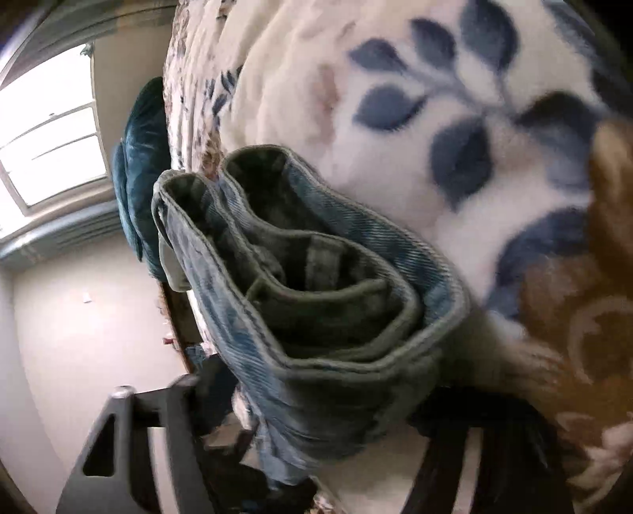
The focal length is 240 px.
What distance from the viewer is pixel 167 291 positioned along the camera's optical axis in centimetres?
182.7

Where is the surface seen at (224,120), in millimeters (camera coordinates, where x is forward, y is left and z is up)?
(195, 87, 150)

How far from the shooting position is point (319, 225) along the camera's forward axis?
0.103 meters

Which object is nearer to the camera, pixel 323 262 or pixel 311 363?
pixel 311 363

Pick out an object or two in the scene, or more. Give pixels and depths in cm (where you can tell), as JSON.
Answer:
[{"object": "fleecy floral blanket", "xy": [414, 129], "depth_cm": 6.6}, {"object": "plain wall", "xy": [78, 336]}, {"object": "teal cushion", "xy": [136, 166], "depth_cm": 76.6}, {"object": "bright window", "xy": [46, 146]}]

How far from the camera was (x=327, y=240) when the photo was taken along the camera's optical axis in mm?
86

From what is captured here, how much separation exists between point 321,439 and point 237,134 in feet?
0.718

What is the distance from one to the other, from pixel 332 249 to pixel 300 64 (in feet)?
0.346

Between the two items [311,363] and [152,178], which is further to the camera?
[152,178]

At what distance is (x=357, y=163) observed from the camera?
0.299 feet

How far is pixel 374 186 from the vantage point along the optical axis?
8.8 cm

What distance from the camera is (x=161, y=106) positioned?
77.8 cm

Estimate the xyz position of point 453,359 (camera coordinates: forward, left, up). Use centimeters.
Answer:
(7.9, -5.6, -3.5)

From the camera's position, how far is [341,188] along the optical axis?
0.103m

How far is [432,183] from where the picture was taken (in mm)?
68

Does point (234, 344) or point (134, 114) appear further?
point (134, 114)

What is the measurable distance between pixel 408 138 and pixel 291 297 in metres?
0.066

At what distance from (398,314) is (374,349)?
0.70 inches
